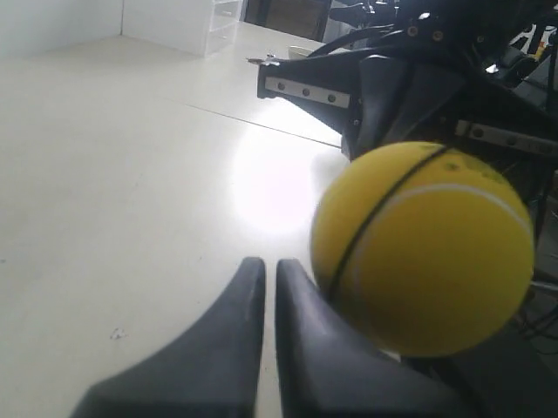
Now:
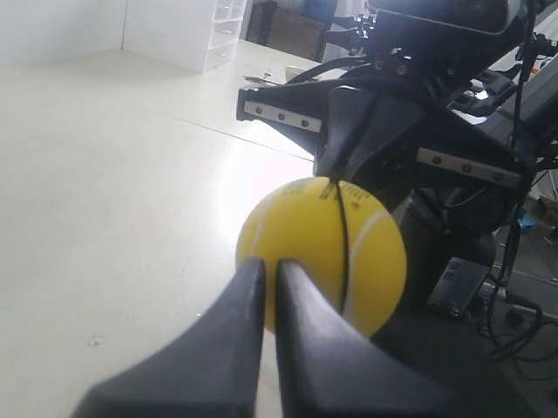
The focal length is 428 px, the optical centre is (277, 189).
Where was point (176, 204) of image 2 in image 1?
[189, 191]
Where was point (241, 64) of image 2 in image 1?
[243, 46]
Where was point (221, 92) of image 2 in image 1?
[224, 76]
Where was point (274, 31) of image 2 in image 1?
[272, 12]
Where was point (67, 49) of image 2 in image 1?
[66, 36]
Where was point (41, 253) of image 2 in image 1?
[55, 246]
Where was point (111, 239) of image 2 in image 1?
[125, 228]
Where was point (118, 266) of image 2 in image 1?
[134, 256]
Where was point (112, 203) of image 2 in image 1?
[124, 192]
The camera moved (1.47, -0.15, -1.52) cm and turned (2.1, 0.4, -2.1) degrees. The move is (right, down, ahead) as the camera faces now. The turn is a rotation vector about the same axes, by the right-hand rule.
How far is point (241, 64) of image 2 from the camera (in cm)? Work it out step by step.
Match in image 1: (243, 46)
Lens distortion: small
With the camera's turn undone = (243, 46) rotated by (-2.1, -0.4, 2.1) degrees = (245, 62)
Disparity in x = 245 - 241 = 4 px, too small to triangulate
Estimated depth ≈ 139.5 cm
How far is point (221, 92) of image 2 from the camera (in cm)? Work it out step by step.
Match in image 1: (224, 76)
Lens distortion: small
With the camera's turn undone = (224, 76) rotated by (-2.1, -0.4, 2.1) degrees = (225, 91)
Disparity in x = 225 - 221 = 4 px, too small to triangulate
Estimated depth ≈ 103.7 cm
